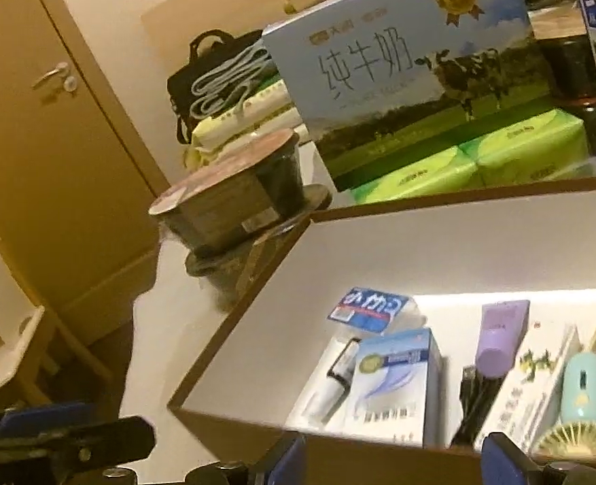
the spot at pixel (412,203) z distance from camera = 43.7cm
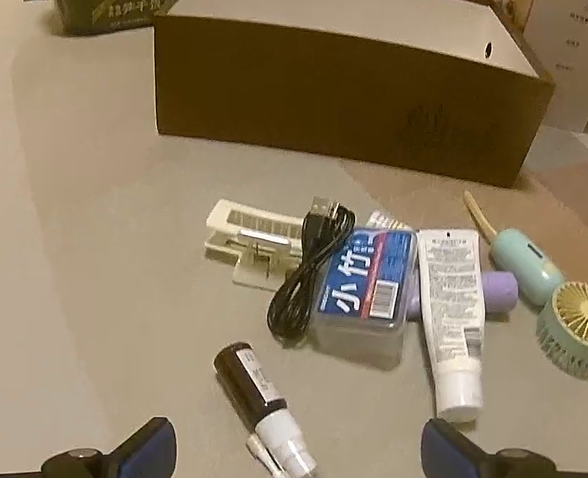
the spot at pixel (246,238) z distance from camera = 35.3cm
